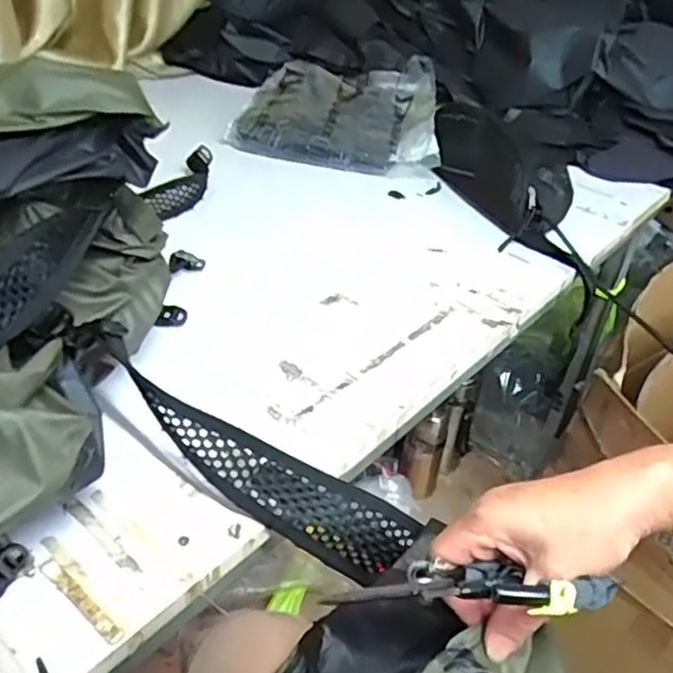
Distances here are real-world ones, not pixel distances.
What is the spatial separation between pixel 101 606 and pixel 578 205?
739 mm

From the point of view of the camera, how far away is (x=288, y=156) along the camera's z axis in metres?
0.880

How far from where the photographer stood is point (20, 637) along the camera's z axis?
0.382m

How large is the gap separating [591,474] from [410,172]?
23.47 inches

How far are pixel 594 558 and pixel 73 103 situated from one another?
0.483 meters

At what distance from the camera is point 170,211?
29.76 inches

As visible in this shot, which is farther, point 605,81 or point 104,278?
point 605,81

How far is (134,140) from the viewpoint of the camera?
0.559 m

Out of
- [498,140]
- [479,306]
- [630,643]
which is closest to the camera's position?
[479,306]

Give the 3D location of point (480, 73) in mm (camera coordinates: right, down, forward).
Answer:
(237, -435, 1102)

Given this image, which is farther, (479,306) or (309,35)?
(309,35)

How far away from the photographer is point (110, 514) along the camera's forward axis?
45.1 centimetres

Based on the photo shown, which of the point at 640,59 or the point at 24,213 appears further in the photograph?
the point at 640,59

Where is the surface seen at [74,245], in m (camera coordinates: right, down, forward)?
(-0.184, -0.064, 0.467)

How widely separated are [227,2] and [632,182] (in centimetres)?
76.6

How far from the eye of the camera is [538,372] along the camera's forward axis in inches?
46.17

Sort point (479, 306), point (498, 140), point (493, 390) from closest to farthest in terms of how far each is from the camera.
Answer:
point (479, 306)
point (498, 140)
point (493, 390)

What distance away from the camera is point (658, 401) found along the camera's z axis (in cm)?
125.8

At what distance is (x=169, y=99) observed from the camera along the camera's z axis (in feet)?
3.423

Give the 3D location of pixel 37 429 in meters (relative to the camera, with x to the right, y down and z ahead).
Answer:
(-0.171, 0.053, 0.382)

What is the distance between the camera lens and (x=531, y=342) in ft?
3.844

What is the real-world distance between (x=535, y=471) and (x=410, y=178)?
60.0cm

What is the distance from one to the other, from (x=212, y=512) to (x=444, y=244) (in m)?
0.439
